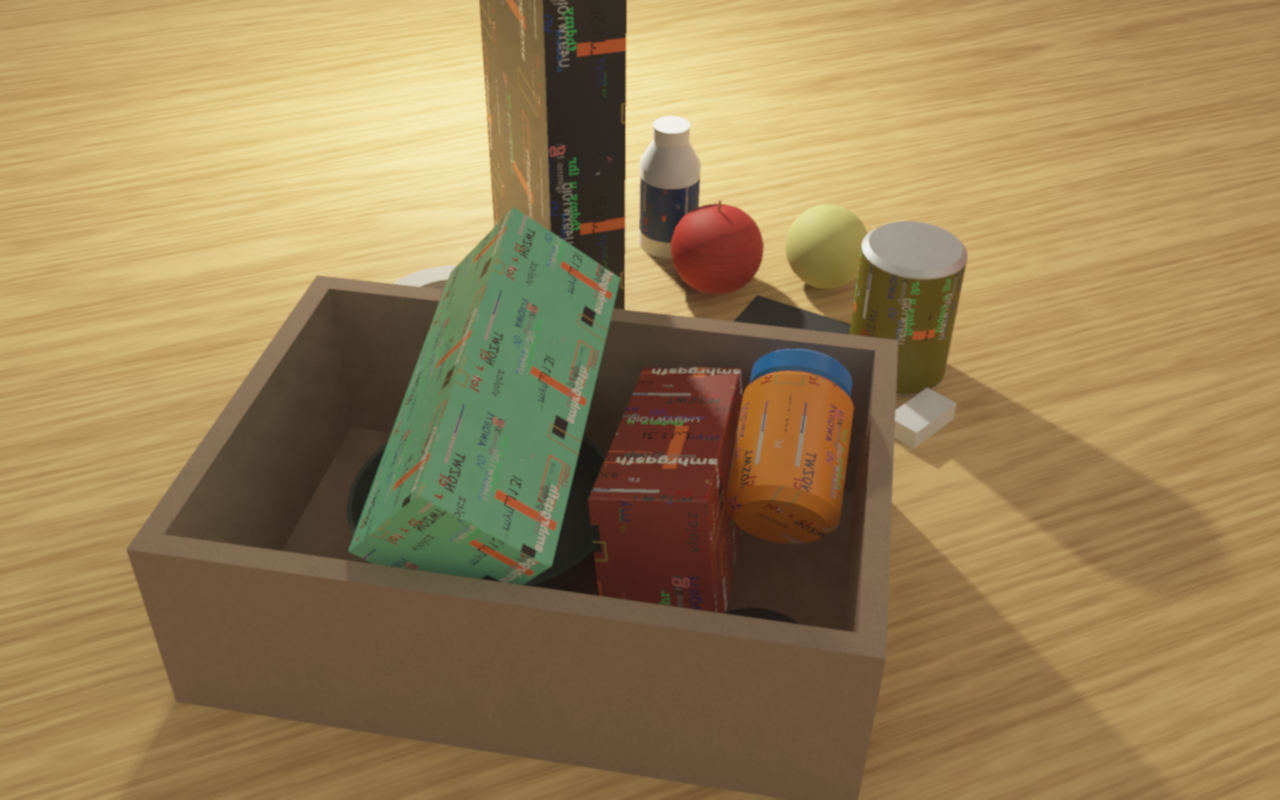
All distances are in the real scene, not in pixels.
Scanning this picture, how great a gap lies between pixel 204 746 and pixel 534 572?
0.727 ft

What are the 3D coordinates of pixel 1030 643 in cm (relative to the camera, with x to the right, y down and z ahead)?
(23.2, 14.5, 76.9)

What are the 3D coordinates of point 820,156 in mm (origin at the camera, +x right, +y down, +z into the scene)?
(175, -235, 1251)

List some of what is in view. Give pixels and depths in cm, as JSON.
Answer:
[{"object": "block", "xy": [922, 417], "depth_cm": 91.3}, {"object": "box", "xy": [670, 492], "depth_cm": 67.1}]

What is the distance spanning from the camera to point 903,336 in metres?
0.918

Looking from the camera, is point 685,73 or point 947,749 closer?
point 947,749

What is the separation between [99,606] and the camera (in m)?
0.783

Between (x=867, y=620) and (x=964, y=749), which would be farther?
(x=964, y=749)

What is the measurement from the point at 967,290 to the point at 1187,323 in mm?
173

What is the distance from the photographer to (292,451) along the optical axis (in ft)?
2.673

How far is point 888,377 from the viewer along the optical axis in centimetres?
77.4

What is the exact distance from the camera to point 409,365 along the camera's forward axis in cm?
87.0

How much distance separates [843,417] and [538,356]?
0.177 meters

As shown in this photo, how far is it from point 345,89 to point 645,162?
446mm

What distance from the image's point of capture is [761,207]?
1172mm

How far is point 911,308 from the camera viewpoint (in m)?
0.902

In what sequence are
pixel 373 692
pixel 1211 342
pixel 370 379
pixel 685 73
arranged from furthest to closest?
pixel 685 73
pixel 1211 342
pixel 370 379
pixel 373 692

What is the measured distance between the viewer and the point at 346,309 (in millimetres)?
850
